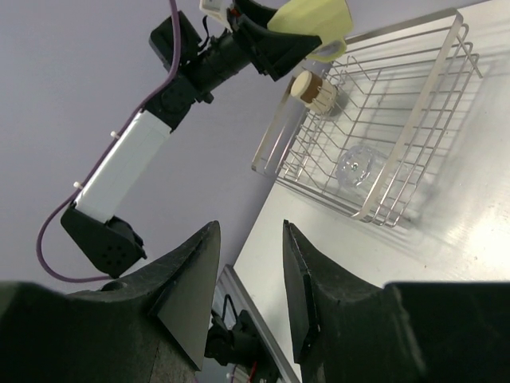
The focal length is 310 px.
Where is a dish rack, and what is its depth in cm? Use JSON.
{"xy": [401, 79], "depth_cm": 59.3}
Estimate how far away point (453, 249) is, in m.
0.398
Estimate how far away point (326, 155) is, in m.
0.670
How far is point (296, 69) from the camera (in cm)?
83.1
